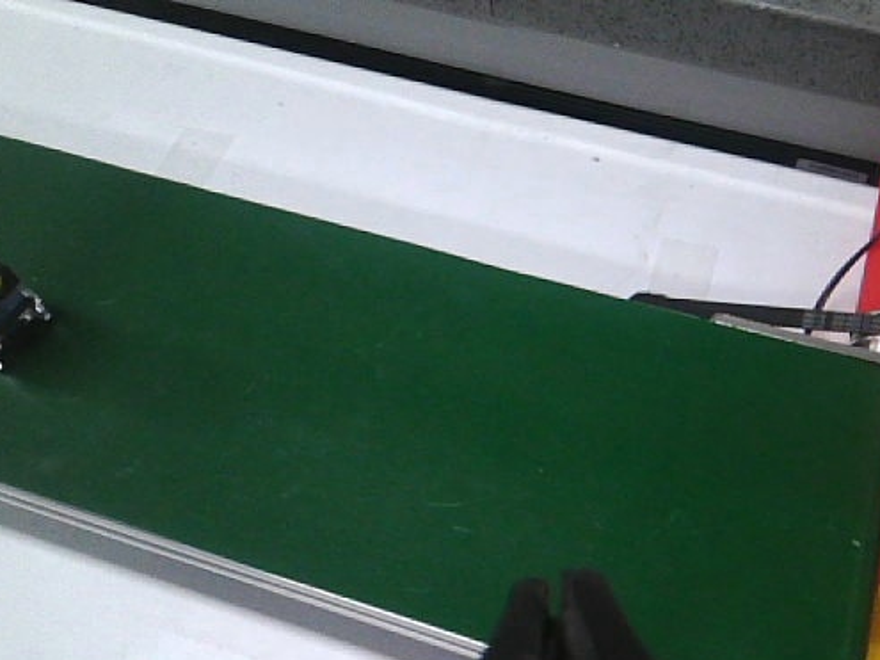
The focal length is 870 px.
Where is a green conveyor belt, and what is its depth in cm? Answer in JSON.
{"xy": [404, 427], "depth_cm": 32.3}
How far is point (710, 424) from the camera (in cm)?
32.3
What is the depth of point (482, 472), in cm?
31.4
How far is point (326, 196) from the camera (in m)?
0.473
